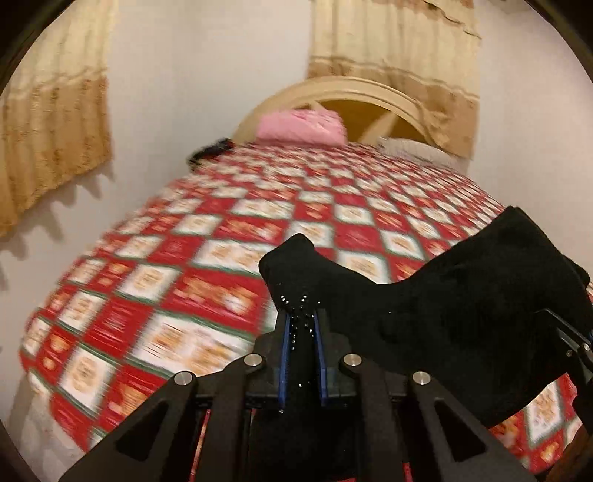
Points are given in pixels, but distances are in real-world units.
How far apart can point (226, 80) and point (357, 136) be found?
1.178 meters

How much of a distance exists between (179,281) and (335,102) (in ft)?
5.514

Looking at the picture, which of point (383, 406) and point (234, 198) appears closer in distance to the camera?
point (383, 406)

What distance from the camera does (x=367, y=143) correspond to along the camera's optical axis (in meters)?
1.568

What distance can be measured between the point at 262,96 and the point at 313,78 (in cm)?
42.8

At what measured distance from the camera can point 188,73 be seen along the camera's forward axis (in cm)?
135.3

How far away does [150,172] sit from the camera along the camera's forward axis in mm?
1367

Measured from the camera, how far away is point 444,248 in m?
0.423

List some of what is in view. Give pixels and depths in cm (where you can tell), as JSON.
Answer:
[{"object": "pink folded cloth", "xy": [302, 126], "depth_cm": 124.5}, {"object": "black pants", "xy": [463, 293]}, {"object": "cream headboard", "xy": [356, 93], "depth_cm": 135.2}, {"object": "pale pillow", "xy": [415, 150], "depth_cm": 128.0}]

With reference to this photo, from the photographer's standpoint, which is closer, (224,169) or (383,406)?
(383,406)

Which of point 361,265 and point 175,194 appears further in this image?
point 175,194

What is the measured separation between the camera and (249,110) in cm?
154.4

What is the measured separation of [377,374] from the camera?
7.4 centimetres

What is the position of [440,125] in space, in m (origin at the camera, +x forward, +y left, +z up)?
(1.345, -1.124, 1.038)

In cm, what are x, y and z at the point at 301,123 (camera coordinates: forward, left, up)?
(125.1, -1.8, 82.2)

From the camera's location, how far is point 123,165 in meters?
1.084

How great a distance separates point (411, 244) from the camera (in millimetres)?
427

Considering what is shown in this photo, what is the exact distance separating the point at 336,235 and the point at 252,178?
17.74 inches
